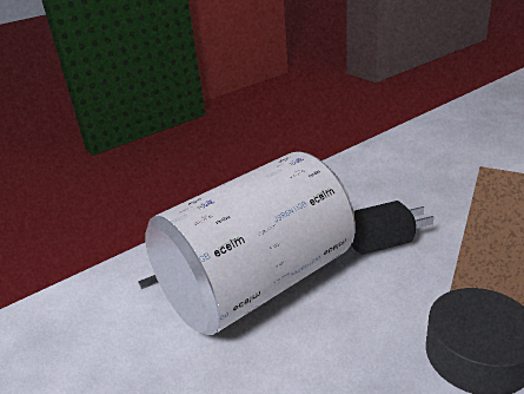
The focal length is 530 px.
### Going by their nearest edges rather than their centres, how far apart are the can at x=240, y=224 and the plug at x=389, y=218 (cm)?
0.9 cm

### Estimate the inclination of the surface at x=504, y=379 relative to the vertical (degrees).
0 deg

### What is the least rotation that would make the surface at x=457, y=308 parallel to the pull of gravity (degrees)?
90 deg

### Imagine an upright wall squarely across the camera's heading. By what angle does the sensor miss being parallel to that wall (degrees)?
33 deg

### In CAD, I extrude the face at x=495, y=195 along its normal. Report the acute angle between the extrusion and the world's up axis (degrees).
40 deg

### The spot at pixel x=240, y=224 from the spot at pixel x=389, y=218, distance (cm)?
11.5 cm

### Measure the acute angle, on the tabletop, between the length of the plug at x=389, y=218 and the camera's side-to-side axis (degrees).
16 deg

